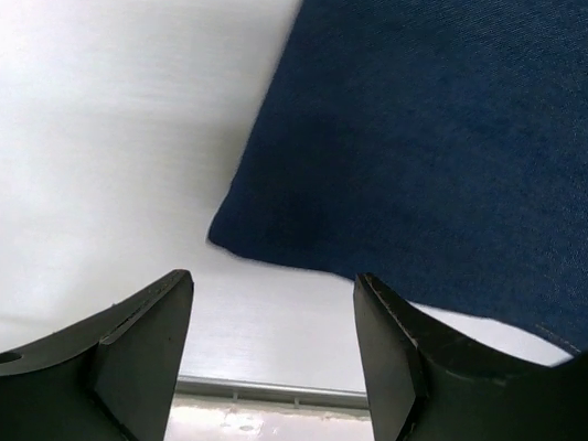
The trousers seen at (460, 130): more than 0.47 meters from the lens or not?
Nope
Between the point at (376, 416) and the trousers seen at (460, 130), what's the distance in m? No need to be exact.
0.13 meters
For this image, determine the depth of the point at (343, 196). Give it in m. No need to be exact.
0.21 meters
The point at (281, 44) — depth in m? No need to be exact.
0.19 meters
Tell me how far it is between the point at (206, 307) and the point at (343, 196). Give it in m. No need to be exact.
0.13 meters
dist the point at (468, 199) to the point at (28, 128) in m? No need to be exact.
0.22 meters
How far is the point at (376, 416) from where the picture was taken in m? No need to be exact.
0.11 meters
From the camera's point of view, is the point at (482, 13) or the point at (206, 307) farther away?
The point at (206, 307)
